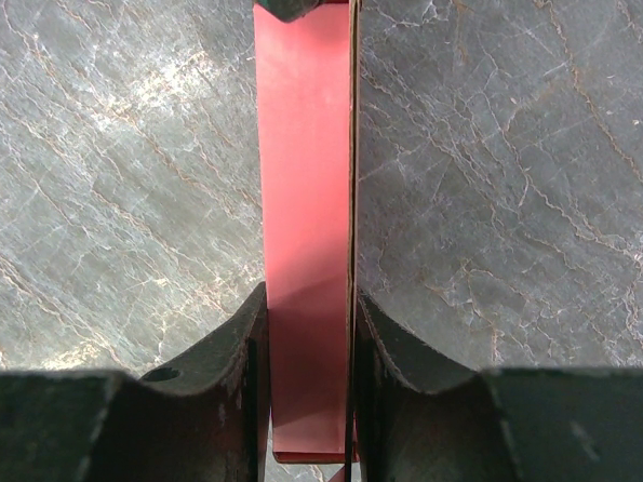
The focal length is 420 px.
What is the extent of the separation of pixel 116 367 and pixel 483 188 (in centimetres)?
19.4

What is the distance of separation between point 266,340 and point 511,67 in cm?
15.0

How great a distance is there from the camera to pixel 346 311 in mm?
114

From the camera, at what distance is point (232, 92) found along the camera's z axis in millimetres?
175

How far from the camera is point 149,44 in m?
0.170

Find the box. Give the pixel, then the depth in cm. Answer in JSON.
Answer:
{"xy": [307, 175], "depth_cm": 10.5}

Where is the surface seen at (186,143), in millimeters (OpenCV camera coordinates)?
(-58, -42, 180)

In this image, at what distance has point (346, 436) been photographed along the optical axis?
11.9 centimetres

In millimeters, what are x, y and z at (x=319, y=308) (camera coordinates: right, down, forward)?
(-1, 18, 114)

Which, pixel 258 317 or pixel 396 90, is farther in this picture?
pixel 396 90

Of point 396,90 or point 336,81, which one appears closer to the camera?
point 336,81

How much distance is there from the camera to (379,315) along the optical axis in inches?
4.34

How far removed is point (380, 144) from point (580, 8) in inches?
3.72

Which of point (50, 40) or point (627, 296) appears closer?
point (50, 40)

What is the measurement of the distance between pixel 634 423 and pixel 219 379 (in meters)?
0.055

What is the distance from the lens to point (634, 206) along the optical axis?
0.187 meters

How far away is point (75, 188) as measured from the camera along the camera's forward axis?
185 millimetres

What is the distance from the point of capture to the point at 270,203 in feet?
0.353
